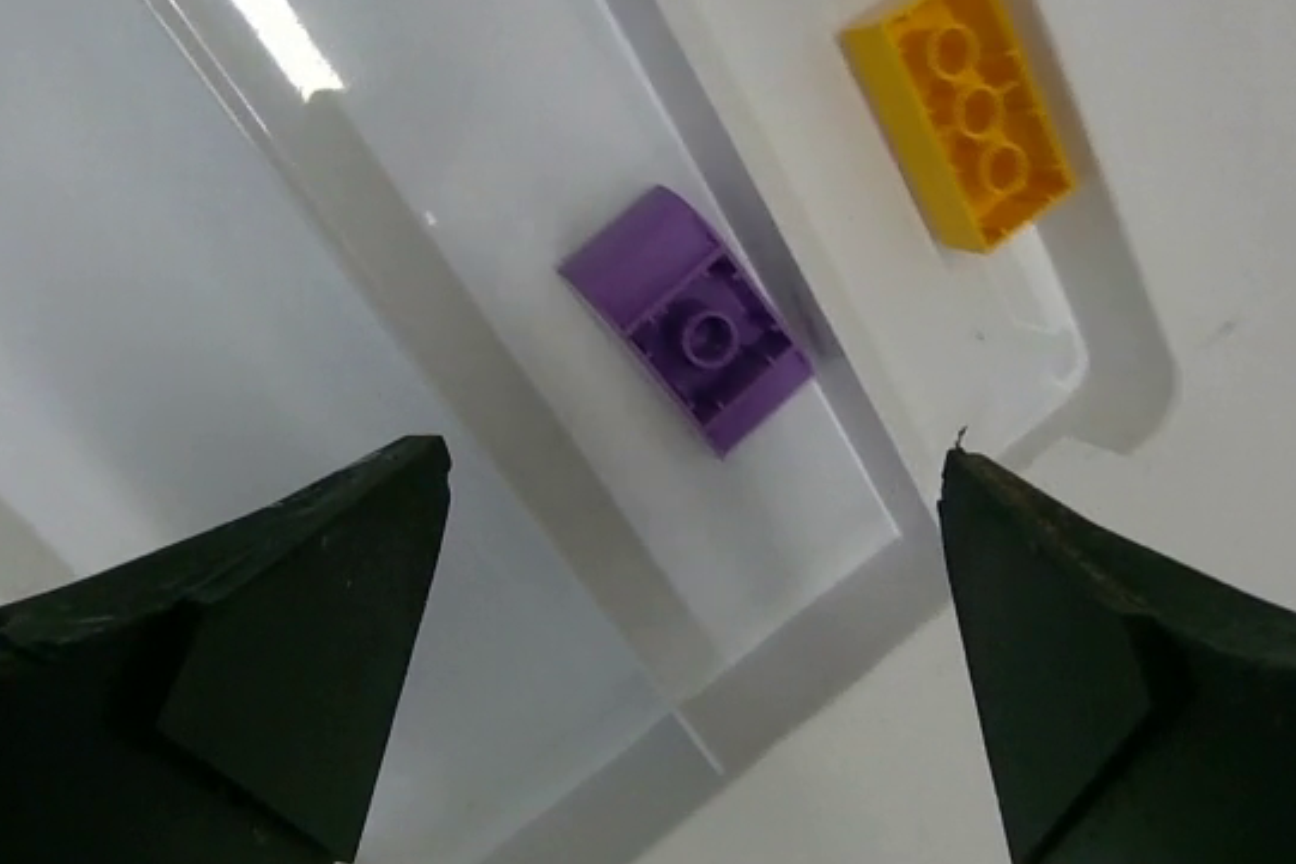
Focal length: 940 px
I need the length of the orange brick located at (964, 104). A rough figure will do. 6cm
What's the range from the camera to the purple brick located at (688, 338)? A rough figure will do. 21cm
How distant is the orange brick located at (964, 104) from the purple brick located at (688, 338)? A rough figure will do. 9cm
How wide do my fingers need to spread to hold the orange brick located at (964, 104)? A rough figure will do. 4cm
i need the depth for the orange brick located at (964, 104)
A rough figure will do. 24cm
